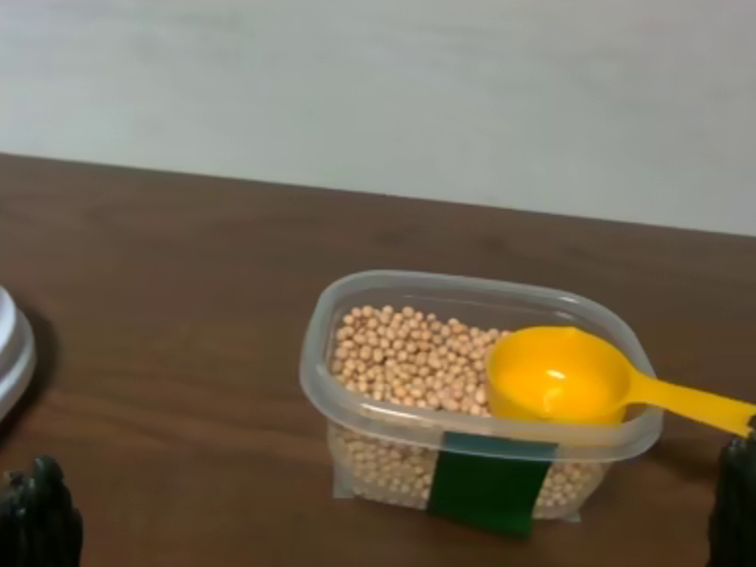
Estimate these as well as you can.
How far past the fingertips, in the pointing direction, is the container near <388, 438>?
13.4 cm
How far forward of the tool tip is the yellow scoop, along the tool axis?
18.8 cm
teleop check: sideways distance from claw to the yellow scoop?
right: 8.6 cm
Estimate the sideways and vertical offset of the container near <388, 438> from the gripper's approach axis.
right: 0.3 cm, down: 8.5 cm
